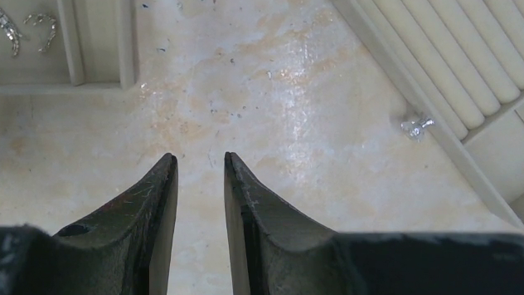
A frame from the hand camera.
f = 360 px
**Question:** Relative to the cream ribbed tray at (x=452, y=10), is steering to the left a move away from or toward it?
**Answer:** away from

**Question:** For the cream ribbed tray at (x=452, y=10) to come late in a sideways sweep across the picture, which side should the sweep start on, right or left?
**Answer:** left

